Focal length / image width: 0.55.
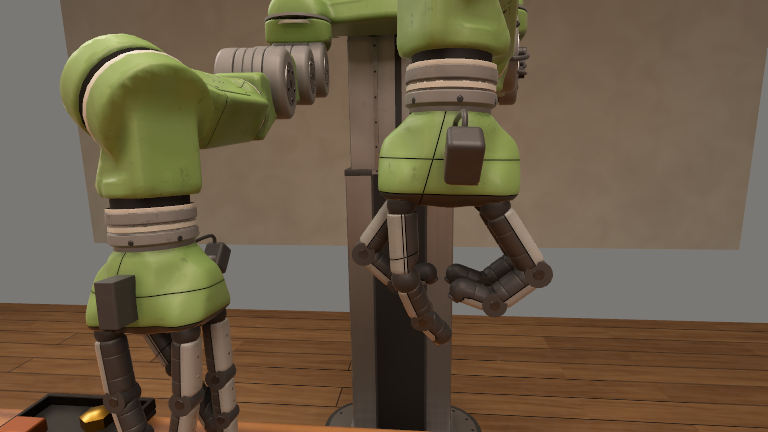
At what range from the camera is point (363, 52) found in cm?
103.7

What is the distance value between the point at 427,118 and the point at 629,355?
2.339 meters

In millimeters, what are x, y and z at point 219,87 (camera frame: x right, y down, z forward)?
(-147, -114, 383)

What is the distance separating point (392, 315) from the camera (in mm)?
1151

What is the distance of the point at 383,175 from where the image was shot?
0.894 ft

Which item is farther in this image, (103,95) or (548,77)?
(548,77)

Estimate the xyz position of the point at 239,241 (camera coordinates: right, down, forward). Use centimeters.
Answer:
(-150.1, 26.5, 446.3)

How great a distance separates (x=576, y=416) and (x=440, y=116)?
1799 millimetres

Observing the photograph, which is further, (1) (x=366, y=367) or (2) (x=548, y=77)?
(2) (x=548, y=77)

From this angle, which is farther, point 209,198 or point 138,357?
point 209,198

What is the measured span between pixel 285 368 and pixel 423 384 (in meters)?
1.086

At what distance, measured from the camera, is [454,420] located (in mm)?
1280

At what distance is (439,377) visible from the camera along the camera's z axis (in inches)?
46.14

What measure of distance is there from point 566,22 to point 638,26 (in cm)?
60.8

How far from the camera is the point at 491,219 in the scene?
10.68 inches

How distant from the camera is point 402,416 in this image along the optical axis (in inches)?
47.44

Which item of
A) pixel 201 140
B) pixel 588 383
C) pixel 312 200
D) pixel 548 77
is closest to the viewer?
pixel 201 140

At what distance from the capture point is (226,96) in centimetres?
36.9

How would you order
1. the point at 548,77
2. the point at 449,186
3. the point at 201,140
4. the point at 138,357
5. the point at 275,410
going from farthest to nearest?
the point at 548,77, the point at 138,357, the point at 275,410, the point at 201,140, the point at 449,186

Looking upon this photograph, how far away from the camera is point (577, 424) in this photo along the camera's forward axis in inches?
64.23

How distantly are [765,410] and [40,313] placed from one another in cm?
386.6

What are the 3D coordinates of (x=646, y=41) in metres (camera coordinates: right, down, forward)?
(2.287, -1.521, 3.743)

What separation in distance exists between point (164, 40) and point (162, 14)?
235 millimetres
